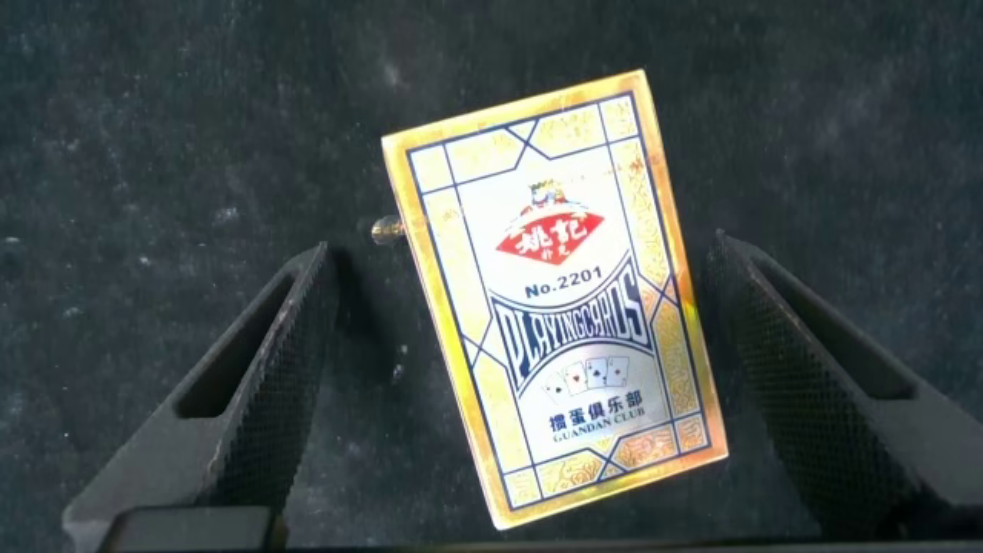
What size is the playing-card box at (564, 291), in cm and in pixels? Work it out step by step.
Real span ≈ 9.7 cm
Endpoints: (511, 103), (620, 490)
Span in pixels = √((620 - 511)² + (490 - 103)²) = 402 px
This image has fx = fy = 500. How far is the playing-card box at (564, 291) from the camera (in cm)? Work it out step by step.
Distance = focal length · real span / span in pixels = 500 · 9.7 / 402 = 12.1 cm
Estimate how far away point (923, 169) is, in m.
0.137
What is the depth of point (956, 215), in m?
0.140
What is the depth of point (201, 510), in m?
0.061
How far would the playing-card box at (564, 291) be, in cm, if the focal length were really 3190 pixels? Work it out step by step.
Distance = focal length · real span / span in pixels = 3190 · 9.7 / 402 = 77.0 cm
